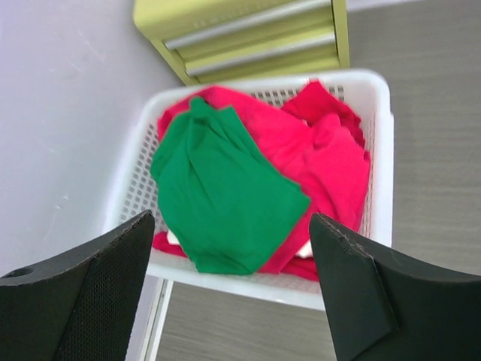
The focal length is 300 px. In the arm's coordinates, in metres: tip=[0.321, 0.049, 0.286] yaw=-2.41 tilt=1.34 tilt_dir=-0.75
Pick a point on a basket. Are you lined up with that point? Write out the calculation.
Basket: at (363, 89)
Where the gripper would land if lowered vertically: (305, 275)
Gap right in the picture ≈ 0.096 m
Gap up in the picture ≈ 0.194 m
Picture right, in the arm's axes = (cos(yaw), sin(yaw)) = (cos(-2.41), sin(-2.41)) = (-0.744, -0.668)
Picture up, in the arm's axes = (-sin(yaw), cos(yaw)) = (0.668, -0.744)
Move = gap right · picture right + gap up · picture up = 0.096 · (-0.744, -0.668) + 0.194 · (0.668, -0.744) = (0.058, -0.208) m
Goal = tip + move = (0.321, 0.049) + (0.058, -0.208) = (0.379, -0.159) m
Distance to move = √(0.058² + (-0.208)²) = 0.216 m
Lined up (within 0.02 m)? 0.216 ≥ 0.02, so no
